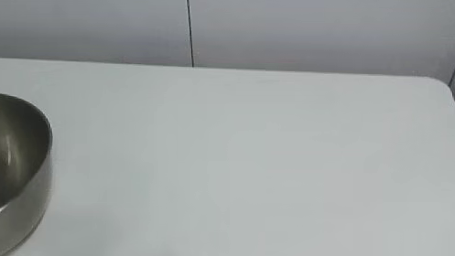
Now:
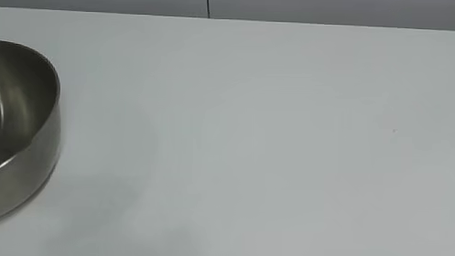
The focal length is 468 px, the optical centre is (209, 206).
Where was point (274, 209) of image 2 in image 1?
[258, 248]
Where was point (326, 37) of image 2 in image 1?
[302, 84]
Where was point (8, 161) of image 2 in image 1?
[2, 209]
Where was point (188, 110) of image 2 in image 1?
[173, 154]
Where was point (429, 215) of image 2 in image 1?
[405, 250]
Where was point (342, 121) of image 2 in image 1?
[320, 162]
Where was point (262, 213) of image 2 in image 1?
[247, 252]
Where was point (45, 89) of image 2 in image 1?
[36, 137]
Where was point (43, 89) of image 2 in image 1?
[35, 137]
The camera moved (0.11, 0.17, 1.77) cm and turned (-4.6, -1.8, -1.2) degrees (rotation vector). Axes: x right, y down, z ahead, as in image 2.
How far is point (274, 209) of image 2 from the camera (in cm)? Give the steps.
Match in image 1: (258, 248)
Lens distortion: small
Corrected for the turn = (258, 248) rotated by (4.6, 1.8, 1.2) degrees = (272, 212)
Parallax in y = 212 - 209 = 3 px, too small to triangulate
Estimated depth: about 41.2 cm
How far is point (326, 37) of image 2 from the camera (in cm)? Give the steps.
Match in image 1: (302, 84)
Lens distortion: small
Corrected for the turn = (302, 84) rotated by (4.6, 1.8, 1.2) degrees = (323, 44)
Parallax in y = 44 - 37 = 7 px, too small to triangulate
Estimated depth: about 62.3 cm
